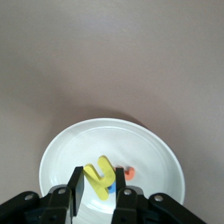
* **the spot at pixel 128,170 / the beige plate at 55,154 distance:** 10 centimetres
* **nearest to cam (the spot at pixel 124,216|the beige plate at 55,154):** the spot at pixel 124,216
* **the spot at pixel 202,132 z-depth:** 23 centimetres
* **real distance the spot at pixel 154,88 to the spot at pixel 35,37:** 17 centimetres
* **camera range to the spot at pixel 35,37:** 24 centimetres
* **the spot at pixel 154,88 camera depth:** 23 centimetres
